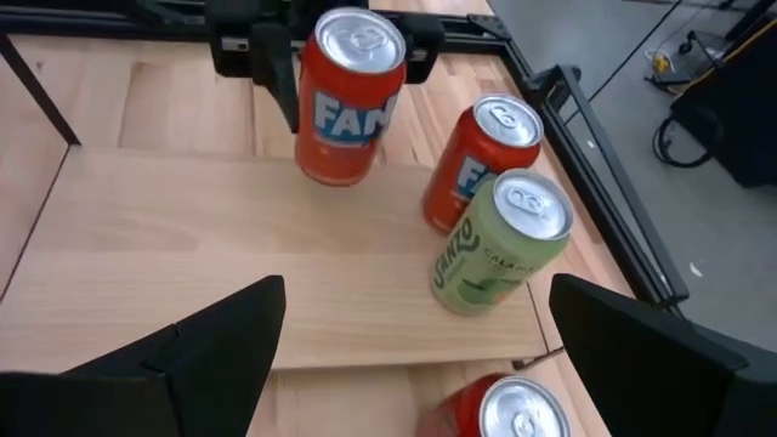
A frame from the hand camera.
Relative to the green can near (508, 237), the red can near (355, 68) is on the left in the image.
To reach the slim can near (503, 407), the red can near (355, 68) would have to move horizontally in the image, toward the right.
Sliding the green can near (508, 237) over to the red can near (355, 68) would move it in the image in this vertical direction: up.
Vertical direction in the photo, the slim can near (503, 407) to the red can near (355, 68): up.
